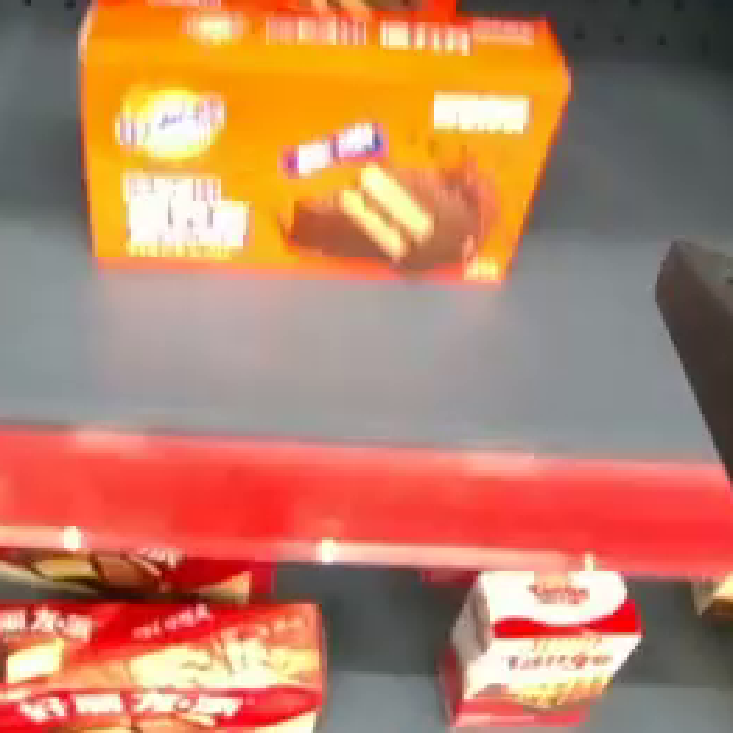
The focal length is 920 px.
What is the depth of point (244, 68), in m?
0.33
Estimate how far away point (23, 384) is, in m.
0.34
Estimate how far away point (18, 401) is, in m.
0.34
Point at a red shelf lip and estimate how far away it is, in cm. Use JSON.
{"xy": [258, 499], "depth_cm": 33.2}
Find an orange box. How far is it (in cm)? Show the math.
Pixel: (314, 141)
Opposite edges: (85, 128), (546, 153)
Apparent span = sqrt((546 - 85)^2 + (153 - 128)^2) = 462 px
Actual span ≈ 17.7 cm
Distance = focal length * actual span / apparent span = 920 * 17.7 / 462 = 35.2 cm
